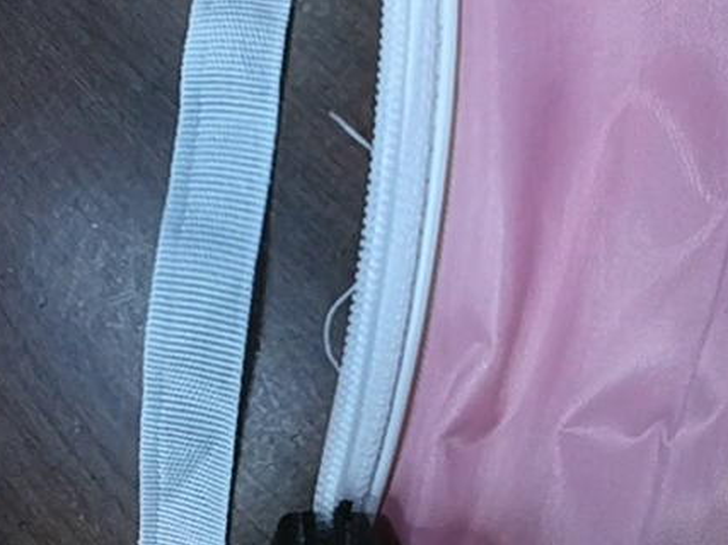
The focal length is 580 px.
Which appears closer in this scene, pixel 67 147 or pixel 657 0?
pixel 657 0

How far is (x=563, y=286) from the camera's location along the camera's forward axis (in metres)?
0.087

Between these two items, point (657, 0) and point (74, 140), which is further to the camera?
point (74, 140)

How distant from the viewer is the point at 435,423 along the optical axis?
0.305 feet

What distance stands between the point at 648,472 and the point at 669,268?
34 millimetres

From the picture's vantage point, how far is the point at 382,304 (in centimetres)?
9.2

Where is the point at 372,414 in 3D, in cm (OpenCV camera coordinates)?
(0.2, 2.3, 9.3)

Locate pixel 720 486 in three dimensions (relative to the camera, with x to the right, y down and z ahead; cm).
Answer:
(6.2, 3.8, 8.4)

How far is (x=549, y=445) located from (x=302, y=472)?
0.043 metres

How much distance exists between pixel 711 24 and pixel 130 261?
11.2cm

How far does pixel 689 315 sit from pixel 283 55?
0.081 m

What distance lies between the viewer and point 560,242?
0.283 feet

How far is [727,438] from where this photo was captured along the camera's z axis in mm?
83

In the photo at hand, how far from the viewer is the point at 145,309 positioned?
0.101m

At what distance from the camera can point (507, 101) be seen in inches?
3.37

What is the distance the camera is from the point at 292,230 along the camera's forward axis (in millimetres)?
97

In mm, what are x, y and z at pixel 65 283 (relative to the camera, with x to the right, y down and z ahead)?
(-58, 3, 104)

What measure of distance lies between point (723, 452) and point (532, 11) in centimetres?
8.0

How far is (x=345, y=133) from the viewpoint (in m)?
0.094

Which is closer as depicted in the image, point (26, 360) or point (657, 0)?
point (657, 0)

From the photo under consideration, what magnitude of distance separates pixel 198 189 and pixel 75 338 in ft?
0.130
